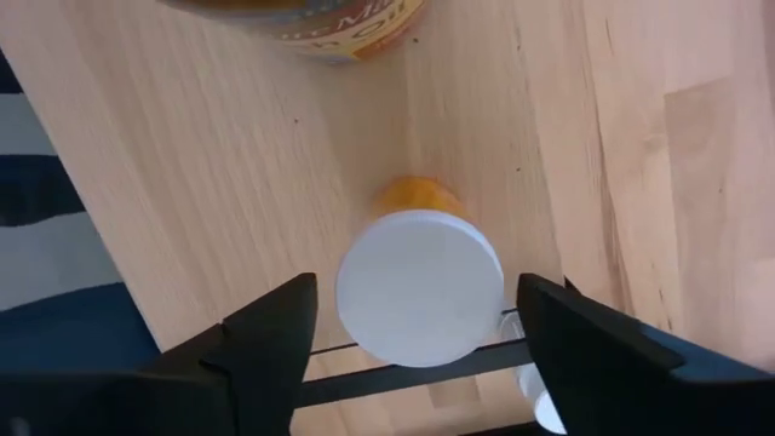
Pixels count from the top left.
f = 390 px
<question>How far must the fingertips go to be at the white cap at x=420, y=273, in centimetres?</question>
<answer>around 1.0 cm</answer>
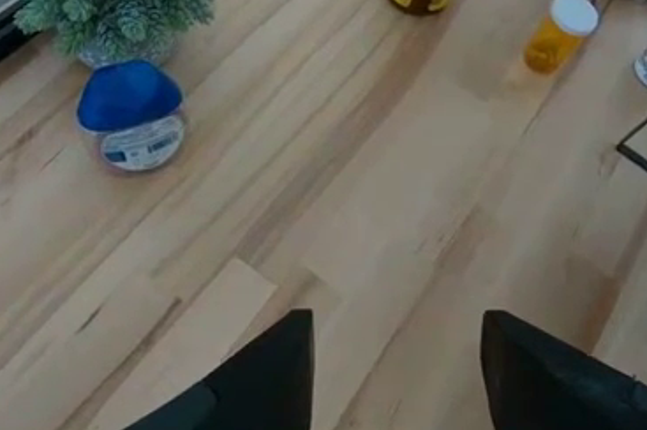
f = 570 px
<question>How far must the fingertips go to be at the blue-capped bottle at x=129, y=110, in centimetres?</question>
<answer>around 33.0 cm</answer>
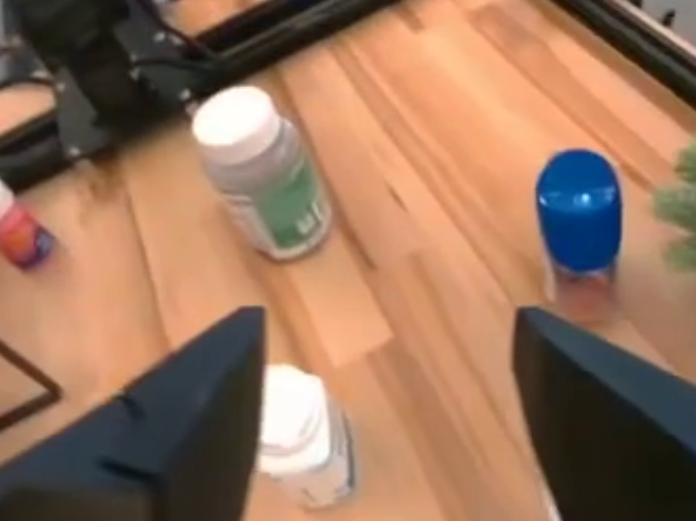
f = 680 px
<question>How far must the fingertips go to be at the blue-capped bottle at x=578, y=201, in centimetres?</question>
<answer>around 24.6 cm</answer>
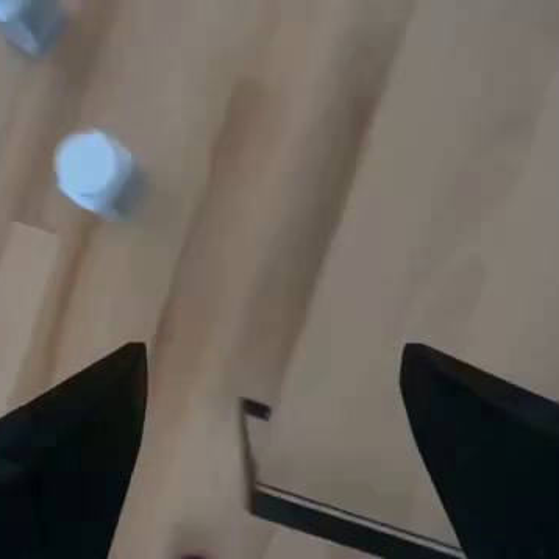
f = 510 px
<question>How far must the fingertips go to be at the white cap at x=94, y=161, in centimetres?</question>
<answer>around 24.8 cm</answer>
